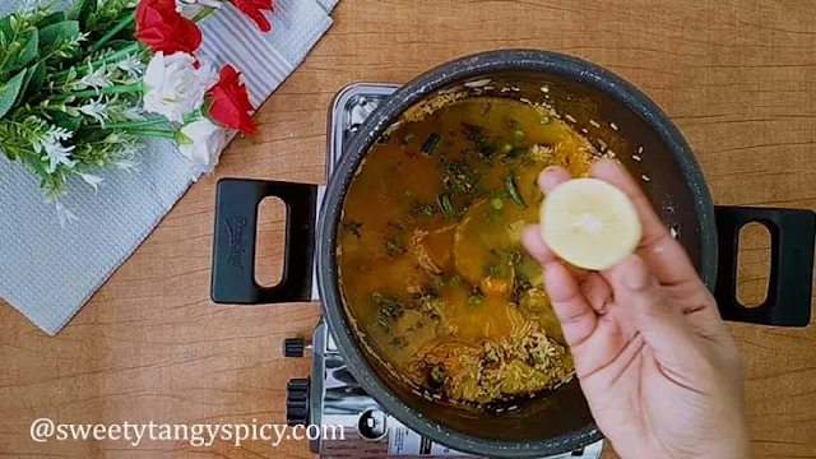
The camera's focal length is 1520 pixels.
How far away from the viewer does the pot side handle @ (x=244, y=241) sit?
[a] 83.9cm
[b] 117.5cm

a

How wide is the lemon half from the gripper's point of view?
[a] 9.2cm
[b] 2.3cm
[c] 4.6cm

c

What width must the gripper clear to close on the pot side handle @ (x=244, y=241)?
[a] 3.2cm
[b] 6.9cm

b

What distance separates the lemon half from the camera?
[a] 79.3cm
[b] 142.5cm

a

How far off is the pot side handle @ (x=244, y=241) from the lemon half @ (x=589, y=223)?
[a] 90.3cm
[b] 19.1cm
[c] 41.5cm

b

